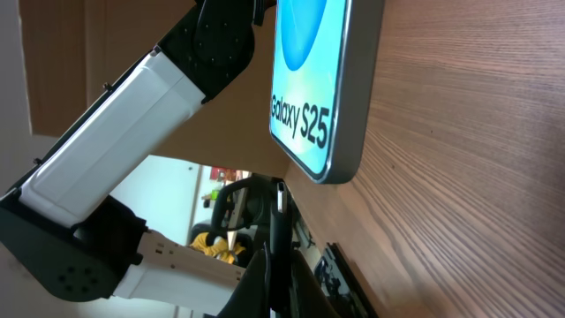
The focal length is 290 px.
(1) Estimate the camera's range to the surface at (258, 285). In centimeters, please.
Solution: About 6.8 centimeters
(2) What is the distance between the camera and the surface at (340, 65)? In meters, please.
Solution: About 0.055 meters
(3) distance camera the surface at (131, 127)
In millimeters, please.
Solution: About 243 millimeters
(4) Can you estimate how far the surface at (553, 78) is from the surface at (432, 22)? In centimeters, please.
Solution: About 19.5 centimeters
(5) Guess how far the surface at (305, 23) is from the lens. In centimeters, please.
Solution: About 7.6 centimeters
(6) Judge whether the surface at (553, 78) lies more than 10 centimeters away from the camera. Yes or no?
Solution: Yes
